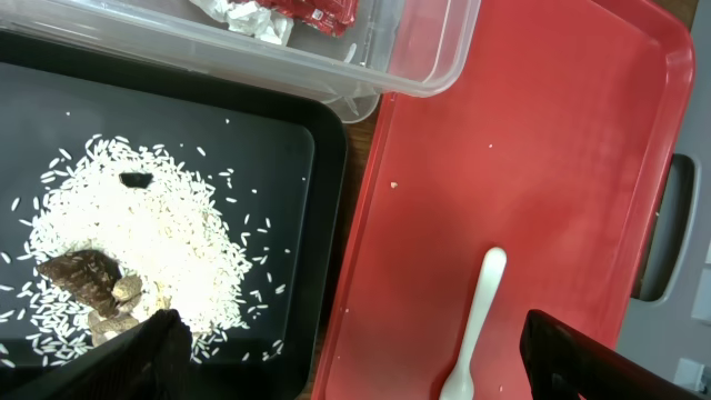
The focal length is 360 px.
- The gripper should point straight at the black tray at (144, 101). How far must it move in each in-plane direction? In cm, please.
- 11.9cm to the left, 3.4cm up
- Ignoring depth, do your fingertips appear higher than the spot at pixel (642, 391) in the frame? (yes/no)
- yes
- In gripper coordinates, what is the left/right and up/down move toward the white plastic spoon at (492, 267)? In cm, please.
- 11.3cm to the right, 10.7cm down
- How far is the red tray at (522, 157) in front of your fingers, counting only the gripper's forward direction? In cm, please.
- 21.4cm
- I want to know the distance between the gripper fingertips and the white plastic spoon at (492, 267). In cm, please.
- 23.2cm
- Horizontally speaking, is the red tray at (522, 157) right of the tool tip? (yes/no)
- yes
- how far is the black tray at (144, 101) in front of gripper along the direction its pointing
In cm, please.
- 13.6cm
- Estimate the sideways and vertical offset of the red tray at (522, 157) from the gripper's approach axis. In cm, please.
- 13.9cm to the right, 2.6cm down
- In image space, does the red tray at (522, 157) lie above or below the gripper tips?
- above
